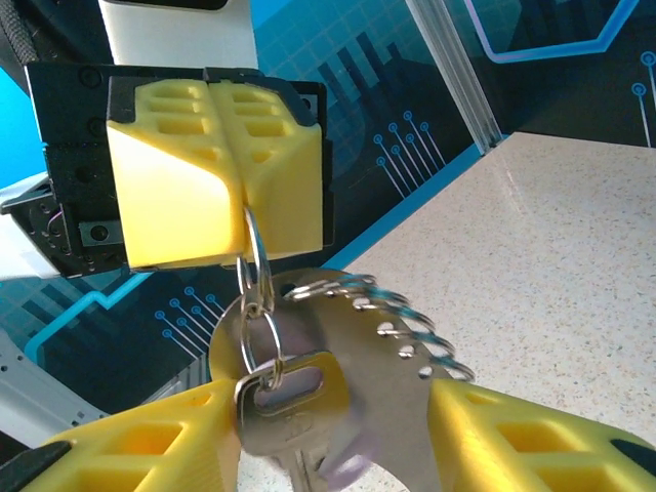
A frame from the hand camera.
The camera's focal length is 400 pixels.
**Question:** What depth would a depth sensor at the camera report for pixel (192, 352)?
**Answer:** 809 millimetres.

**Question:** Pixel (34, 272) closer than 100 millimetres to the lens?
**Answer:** no

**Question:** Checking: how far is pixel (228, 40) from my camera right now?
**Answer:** 151 millimetres, roughly.

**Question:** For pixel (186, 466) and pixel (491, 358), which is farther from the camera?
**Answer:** My answer is pixel (491, 358).

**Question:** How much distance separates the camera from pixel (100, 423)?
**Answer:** Depth: 70 millimetres.

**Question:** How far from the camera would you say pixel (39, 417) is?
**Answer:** 406 millimetres, roughly.

